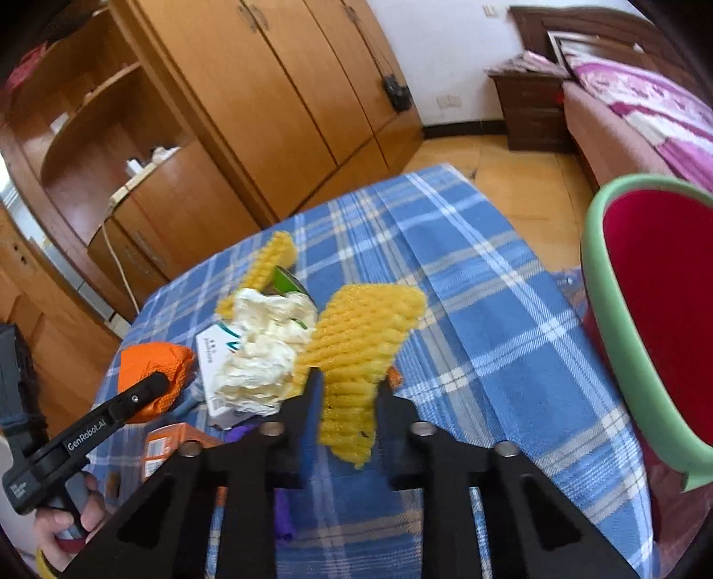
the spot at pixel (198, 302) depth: 320 millimeters
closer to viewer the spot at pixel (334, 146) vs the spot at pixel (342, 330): The spot at pixel (342, 330)
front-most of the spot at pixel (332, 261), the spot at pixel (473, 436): The spot at pixel (473, 436)
